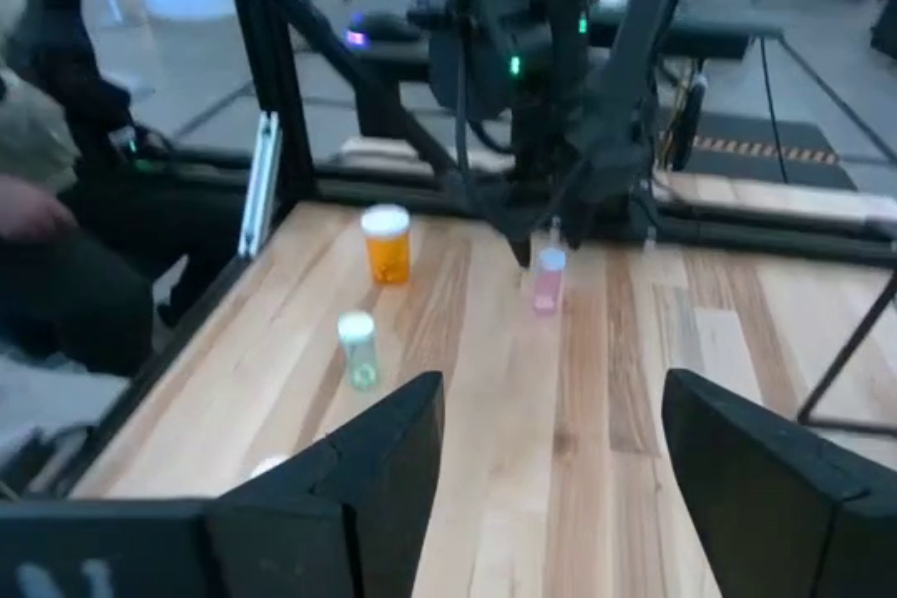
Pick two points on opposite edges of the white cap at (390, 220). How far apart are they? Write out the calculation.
Actual size ≈ 4.5 cm
Endpoints: (361, 220), (409, 220)
Size in the image = 409 − 361 = 48 px
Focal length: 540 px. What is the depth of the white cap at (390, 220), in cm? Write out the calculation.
Depth = focal length × actual size / size in the image = 540 × 4.5 / 48 = 50.6 cm
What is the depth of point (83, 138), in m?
0.625
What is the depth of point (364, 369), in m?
0.433
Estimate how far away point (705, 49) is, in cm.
87.9
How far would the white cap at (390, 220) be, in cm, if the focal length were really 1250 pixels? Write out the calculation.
Depth = focal length × actual size / size in the image = 1250 × 4.5 / 48 = 117.2 cm
